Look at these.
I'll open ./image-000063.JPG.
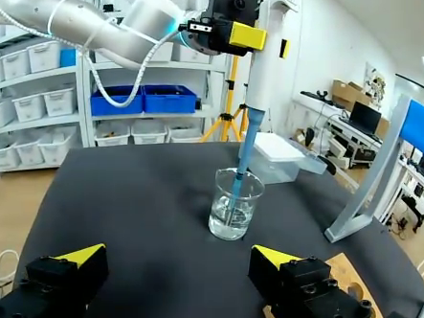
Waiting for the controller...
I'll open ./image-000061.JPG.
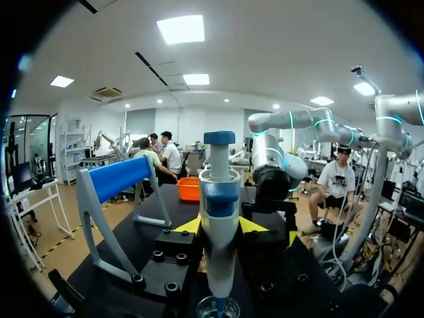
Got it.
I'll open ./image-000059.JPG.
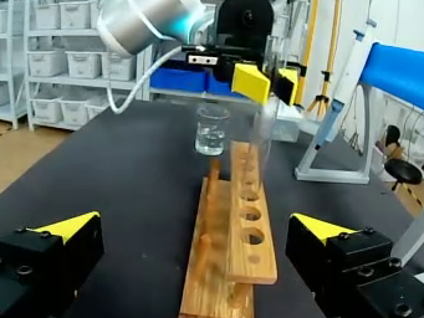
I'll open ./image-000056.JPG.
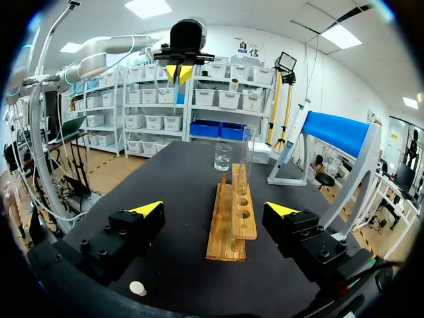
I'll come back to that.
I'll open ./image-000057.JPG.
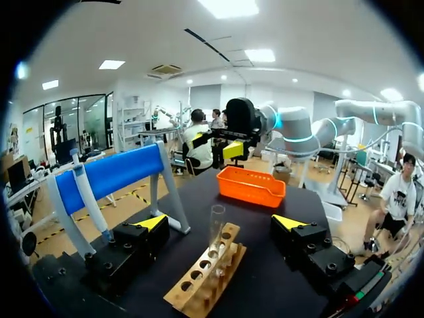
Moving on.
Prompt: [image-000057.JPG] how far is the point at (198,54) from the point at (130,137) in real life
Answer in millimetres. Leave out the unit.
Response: 3110

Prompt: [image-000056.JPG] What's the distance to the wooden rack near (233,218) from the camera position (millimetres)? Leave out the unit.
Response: 191

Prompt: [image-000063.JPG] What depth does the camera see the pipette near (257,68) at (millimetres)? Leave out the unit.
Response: 188

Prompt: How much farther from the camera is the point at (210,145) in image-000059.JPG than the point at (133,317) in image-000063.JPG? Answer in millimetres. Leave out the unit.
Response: 374

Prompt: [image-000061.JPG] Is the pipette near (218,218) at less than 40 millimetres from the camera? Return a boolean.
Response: false

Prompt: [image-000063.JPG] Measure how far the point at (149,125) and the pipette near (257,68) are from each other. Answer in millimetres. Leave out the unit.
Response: 1793

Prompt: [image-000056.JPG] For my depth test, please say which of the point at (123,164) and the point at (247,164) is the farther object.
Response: point at (123,164)

